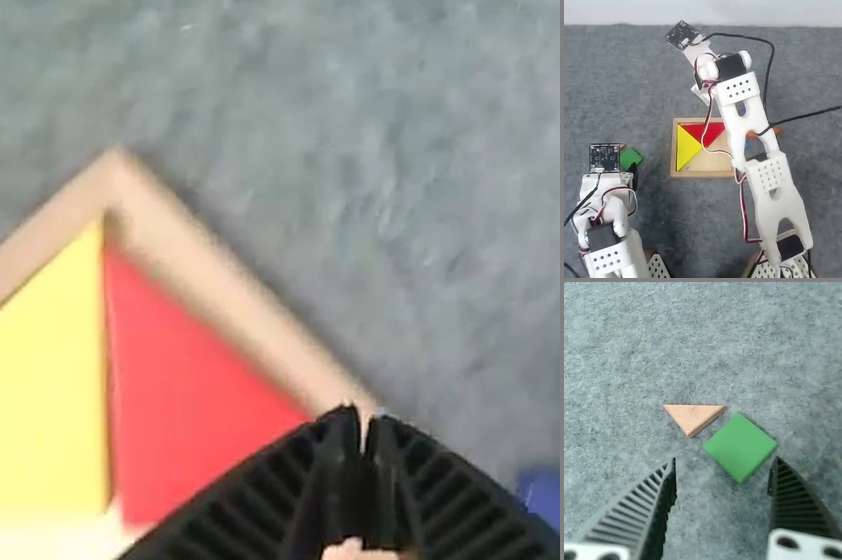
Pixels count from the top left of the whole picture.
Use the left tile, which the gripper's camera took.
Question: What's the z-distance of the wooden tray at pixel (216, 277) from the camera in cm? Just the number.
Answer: 21.0

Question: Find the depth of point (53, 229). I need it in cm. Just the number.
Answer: 20.5

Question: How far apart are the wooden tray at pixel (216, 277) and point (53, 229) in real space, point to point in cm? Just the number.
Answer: 3.7

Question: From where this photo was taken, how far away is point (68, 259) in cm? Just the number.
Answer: 20.2

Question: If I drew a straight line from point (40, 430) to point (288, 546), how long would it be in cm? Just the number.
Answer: 11.7

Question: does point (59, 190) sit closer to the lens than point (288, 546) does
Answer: No

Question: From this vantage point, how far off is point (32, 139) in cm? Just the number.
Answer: 21.0

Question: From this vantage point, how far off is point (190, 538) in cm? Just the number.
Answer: 10.1

